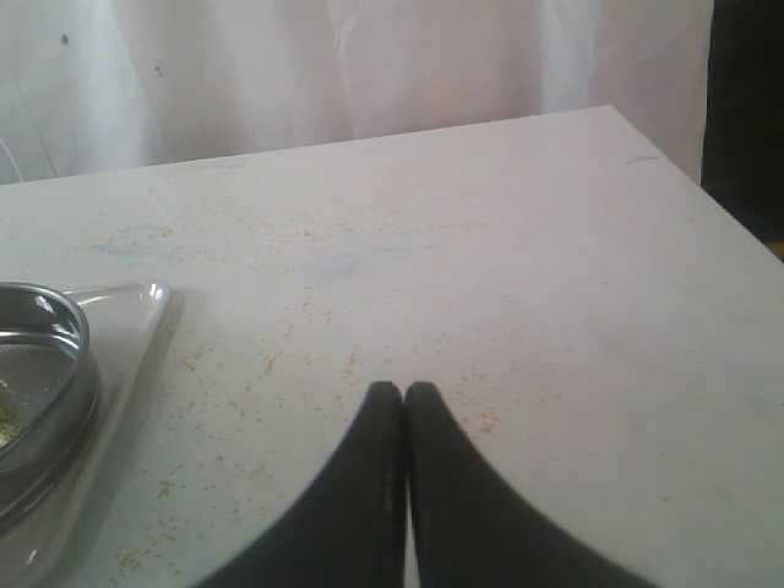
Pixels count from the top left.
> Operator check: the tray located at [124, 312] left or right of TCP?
left
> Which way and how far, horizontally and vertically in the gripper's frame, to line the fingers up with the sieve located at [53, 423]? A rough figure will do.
left by 16 centimetres; down by 10 centimetres
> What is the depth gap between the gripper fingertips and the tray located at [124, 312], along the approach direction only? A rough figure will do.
31 centimetres
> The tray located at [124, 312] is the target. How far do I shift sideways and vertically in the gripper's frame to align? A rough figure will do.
left by 20 centimetres; down by 11 centimetres
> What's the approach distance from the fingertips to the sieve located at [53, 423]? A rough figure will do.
15 centimetres
